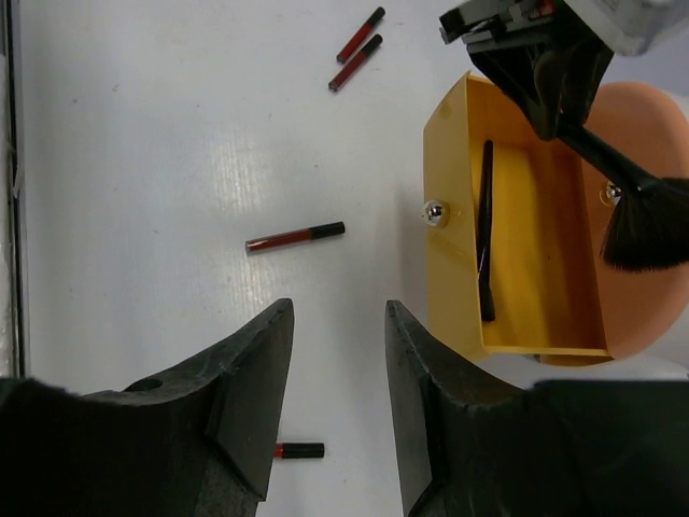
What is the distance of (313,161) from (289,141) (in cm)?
3.5

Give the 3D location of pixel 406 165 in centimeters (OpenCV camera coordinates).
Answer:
(6.2, -10.6, 50.0)

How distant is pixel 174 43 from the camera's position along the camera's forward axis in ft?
1.535

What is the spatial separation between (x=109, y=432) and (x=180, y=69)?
499mm

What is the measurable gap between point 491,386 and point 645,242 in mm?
187

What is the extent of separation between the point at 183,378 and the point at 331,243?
37.1 centimetres

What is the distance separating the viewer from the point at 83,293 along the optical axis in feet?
1.237

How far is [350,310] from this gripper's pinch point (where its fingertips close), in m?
0.288

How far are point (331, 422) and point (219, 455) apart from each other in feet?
1.145

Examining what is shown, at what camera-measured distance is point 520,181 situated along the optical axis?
0.409 metres

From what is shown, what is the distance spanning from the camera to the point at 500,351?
0.904 feet

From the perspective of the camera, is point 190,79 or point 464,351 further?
point 190,79

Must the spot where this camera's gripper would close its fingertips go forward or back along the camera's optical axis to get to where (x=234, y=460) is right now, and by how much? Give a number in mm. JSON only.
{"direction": "back", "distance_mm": 68}

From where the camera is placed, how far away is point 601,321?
1.012 feet

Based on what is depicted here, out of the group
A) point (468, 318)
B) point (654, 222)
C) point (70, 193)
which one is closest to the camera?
point (654, 222)

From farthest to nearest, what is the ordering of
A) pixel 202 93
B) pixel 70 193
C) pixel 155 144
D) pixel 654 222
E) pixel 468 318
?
pixel 202 93 > pixel 155 144 > pixel 70 193 > pixel 468 318 > pixel 654 222

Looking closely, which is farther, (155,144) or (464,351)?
(155,144)

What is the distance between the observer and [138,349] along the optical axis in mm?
376

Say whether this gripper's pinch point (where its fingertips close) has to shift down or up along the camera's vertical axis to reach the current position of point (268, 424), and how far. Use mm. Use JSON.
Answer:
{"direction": "down", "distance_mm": 26}

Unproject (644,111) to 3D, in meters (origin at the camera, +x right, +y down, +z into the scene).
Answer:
(0.201, -0.100, 0.289)

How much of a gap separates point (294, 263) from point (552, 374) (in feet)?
1.029

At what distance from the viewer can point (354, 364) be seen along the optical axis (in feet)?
1.379

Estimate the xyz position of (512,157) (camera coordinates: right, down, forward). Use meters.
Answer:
(0.156, -0.096, 0.414)

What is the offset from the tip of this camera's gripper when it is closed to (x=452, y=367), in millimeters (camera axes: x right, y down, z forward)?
(26, 4, -62)

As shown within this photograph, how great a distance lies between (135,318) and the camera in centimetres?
38.2

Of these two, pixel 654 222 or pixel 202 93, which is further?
pixel 202 93

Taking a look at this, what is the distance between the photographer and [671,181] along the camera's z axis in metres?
0.217
